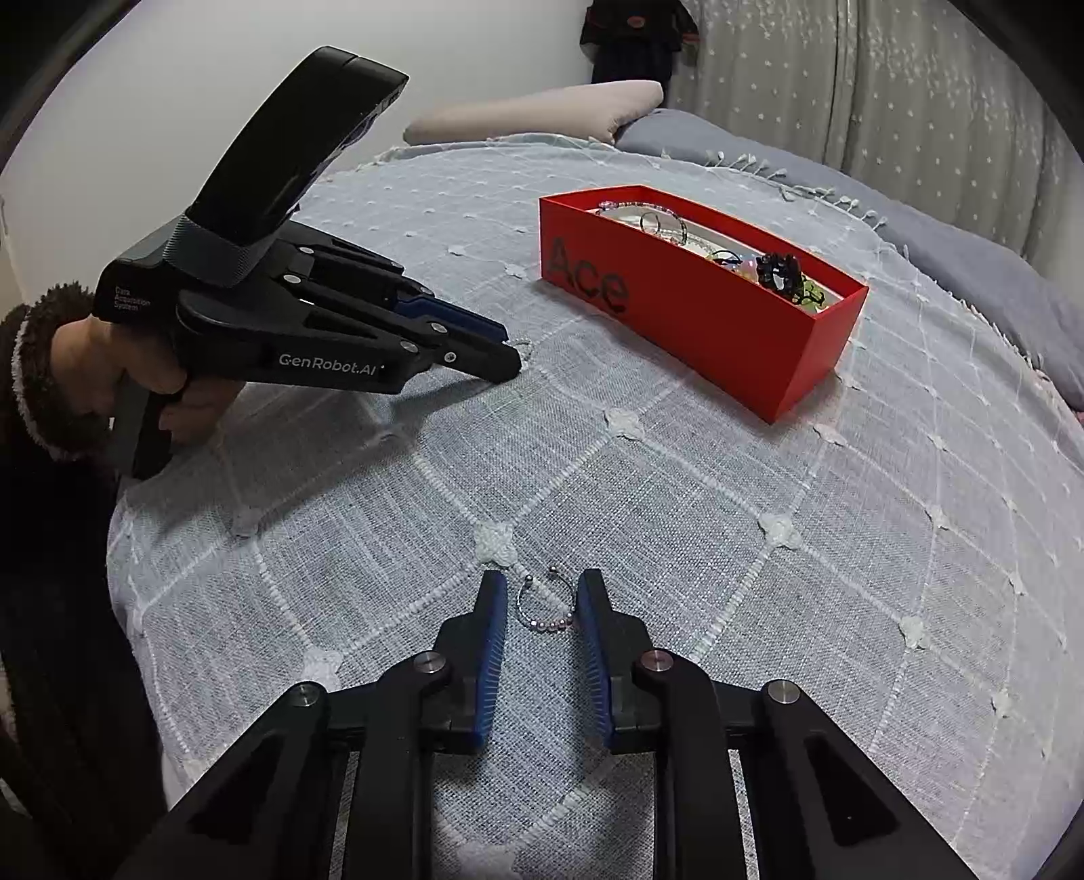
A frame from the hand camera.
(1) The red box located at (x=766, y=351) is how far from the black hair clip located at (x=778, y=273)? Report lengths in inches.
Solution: Estimated: 1.5 in.
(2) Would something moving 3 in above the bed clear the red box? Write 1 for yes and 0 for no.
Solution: 1
